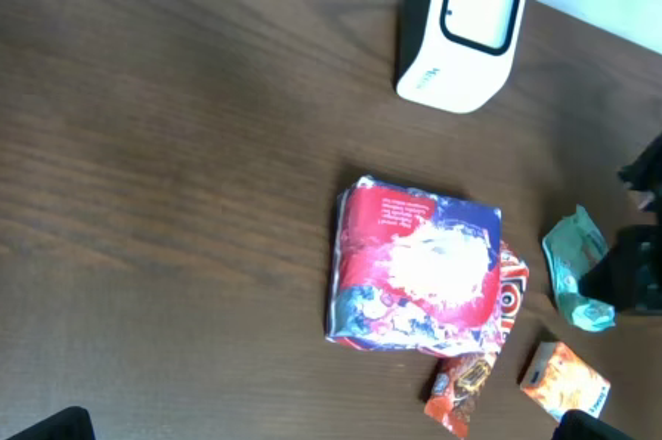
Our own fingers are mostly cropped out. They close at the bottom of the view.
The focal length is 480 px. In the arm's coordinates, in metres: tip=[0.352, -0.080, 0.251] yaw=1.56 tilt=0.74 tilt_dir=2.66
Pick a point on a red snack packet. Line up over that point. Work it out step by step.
Red snack packet: pixel (466, 369)
Spot straight below the gripper: (171, 379)
Offset right in the image: about 0.226 m
Offset up in the image: about 0.008 m
Image right, in the arm's axes = (cos(yaw), sin(yaw)) = (cos(1.56), sin(1.56)) = (0.011, 1.000)
Image up, in the arm's axes = (-sin(yaw), cos(yaw)) = (-1.000, 0.011)
Move = offset right * image right + offset up * image up = 0.226 * (0.011, 1.000) + 0.008 * (-1.000, 0.011) = (-0.006, 0.226) m
Goal = tip + move = (0.352, -0.080) + (-0.006, 0.226) = (0.346, 0.146) m
Length of the move = sqrt((-0.006)^2 + 0.226^2) = 0.226 m
Lined up before moving (within 0.02 m)? 0.226 >= 0.02, so no
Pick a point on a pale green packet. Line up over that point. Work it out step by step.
Pale green packet: pixel (574, 242)
Spot straight below the gripper: (171, 379)
Offset right in the image: about 0.357 m
Offset up in the image: about 0.127 m
Image right, in the arm's axes = (cos(yaw), sin(yaw)) = (cos(1.56), sin(1.56)) = (0.011, 1.000)
Image up, in the arm's axes = (-sin(yaw), cos(yaw)) = (-1.000, 0.011)
Move = offset right * image right + offset up * image up = 0.357 * (0.011, 1.000) + 0.127 * (-1.000, 0.011) = (-0.123, 0.358) m
Goal = tip + move = (0.352, -0.080) + (-0.123, 0.358) = (0.229, 0.278) m
Length of the move = sqrt((-0.123)^2 + 0.358^2) = 0.379 m
Lined up before moving (within 0.02 m)? 0.379 >= 0.02, so no
